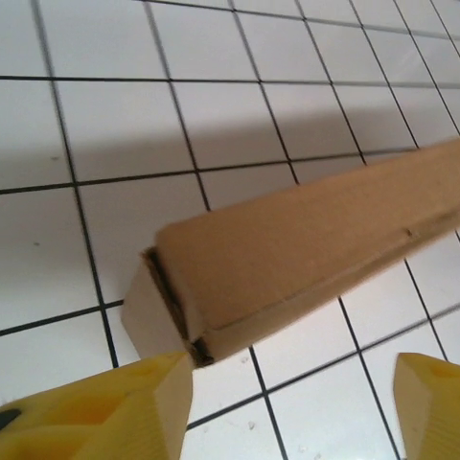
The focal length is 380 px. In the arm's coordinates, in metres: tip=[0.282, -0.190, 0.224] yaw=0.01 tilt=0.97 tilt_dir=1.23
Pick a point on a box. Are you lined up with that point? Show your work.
Box: pixel (227, 275)
Going straight down, the gripper lands at: (157, 390)
Offset right in the picture ≈ -0.003 m
Offset up in the picture ≈ 0.038 m
Picture right, in the arm's axes = (cos(yaw), sin(yaw)) = (cos(0.01), sin(0.01)) = (1.000, 0.010)
Picture up, in the arm's axes = (-sin(yaw), cos(yaw)) = (-0.010, 1.000)
Move = offset right × picture right + offset up × picture up = -0.003 × (1.000, 0.010) + 0.038 × (-0.010, 1.000) = (-0.003, 0.038) m
Goal = tip + move = (0.282, -0.190) + (-0.003, 0.038) = (0.279, -0.152) m
Length of the move = √((-0.003)² + 0.038²) = 0.038 m
Lined up (within 0.02 m)? 0.038 ≥ 0.02, so no
